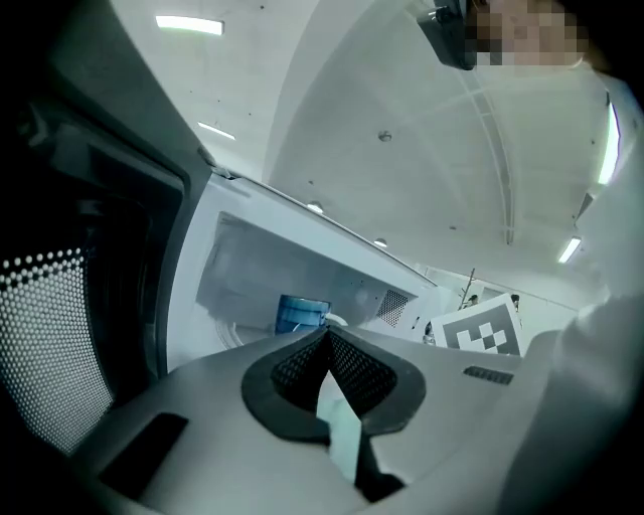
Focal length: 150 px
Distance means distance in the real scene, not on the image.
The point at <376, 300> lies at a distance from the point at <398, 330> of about 8 centimeters.
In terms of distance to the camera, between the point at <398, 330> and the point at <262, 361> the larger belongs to the point at <398, 330>.
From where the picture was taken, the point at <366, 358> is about 7 centimeters away.
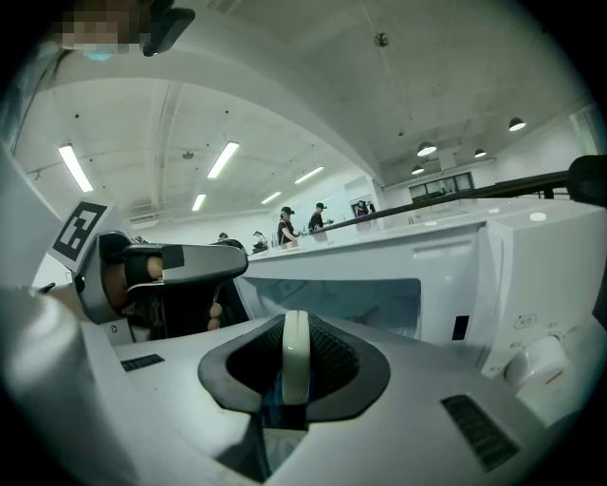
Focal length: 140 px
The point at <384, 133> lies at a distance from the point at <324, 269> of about 450 centimeters.
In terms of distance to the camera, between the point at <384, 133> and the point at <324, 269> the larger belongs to the point at <384, 133>.
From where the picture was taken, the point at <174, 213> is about 407 centimeters away.
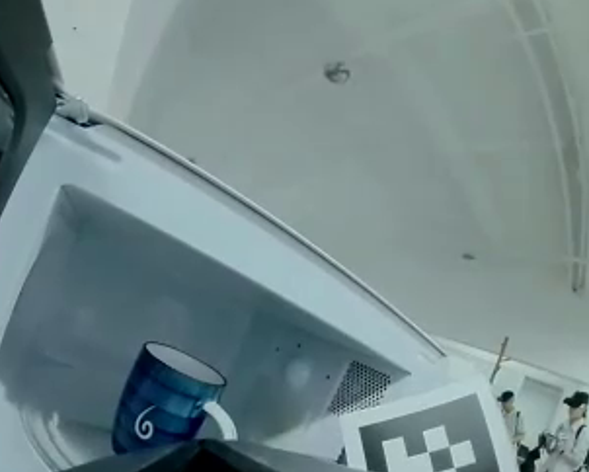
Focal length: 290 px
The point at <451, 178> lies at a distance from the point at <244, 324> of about 372 centimeters.
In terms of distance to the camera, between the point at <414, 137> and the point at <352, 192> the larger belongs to the point at <352, 192>.
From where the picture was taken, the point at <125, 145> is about 11 centimeters away.
